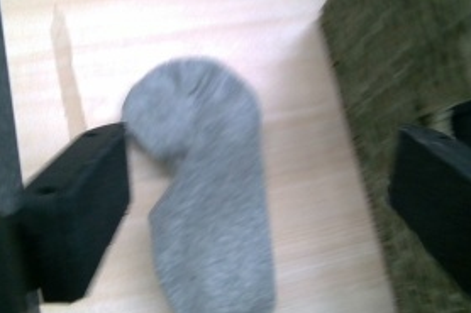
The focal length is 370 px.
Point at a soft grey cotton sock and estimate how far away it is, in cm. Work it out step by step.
Pixel: (192, 112)
Opposite edges: (151, 214), (264, 190)
Size in pixels = √((264 − 151)² + (214 − 190)²) = 116 px
Actual size ≈ 6.2 cm
Distance = focal length × actual size / size in pixels = 370 × 6.2 / 116 = 19.8 cm
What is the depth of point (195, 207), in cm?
19.6
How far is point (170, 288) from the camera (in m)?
0.186
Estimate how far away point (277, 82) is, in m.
0.220
